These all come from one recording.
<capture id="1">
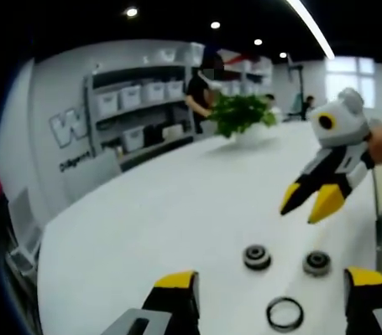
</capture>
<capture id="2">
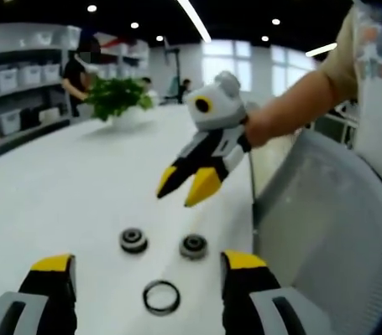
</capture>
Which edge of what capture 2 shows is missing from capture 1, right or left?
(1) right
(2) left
1
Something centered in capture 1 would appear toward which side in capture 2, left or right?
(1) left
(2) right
1
